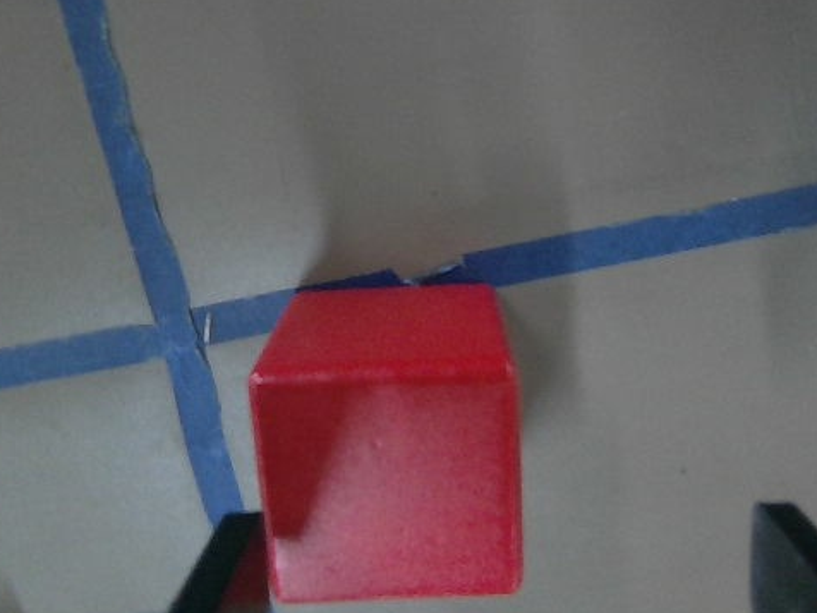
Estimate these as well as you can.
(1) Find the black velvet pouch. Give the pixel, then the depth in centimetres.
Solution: I don't see the black velvet pouch anywhere in the frame.
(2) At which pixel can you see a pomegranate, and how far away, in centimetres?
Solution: I can't see the pomegranate here.
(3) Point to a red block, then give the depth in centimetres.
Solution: <392, 452>, 15 centimetres
